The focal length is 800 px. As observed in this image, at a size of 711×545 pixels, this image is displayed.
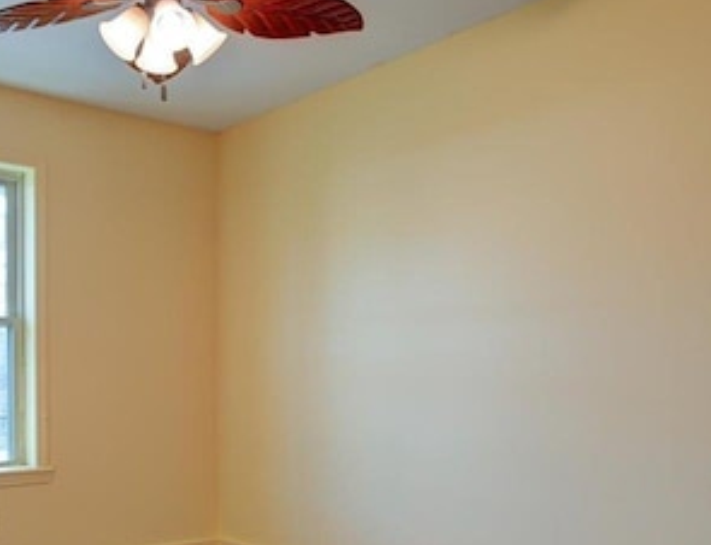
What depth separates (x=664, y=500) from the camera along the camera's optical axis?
9.53 feet

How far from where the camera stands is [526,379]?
332 cm

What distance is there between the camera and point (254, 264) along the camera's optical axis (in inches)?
180

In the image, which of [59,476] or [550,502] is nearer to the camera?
[550,502]

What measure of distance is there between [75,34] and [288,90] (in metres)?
1.19

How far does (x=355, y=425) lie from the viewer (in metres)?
3.92

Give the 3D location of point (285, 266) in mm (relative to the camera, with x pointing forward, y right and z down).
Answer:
(4389, -390, -23)

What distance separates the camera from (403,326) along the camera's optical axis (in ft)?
12.4

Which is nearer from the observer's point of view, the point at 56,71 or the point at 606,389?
the point at 606,389

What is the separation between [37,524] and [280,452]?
1.34 m

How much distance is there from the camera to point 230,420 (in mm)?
4584

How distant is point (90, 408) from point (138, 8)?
235 cm

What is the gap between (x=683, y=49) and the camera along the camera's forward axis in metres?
3.03

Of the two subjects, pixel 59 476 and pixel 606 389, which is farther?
pixel 59 476

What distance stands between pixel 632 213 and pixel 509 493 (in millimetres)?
1155

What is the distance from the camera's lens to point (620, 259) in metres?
3.11

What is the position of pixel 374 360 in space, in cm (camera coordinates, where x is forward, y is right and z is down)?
(388, 8, 43)

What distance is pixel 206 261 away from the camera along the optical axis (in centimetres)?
473

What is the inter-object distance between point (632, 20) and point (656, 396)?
1.32m

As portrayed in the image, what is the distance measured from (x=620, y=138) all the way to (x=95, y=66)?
7.36 feet

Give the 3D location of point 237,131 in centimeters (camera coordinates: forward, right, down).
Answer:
(476, -70, -80)
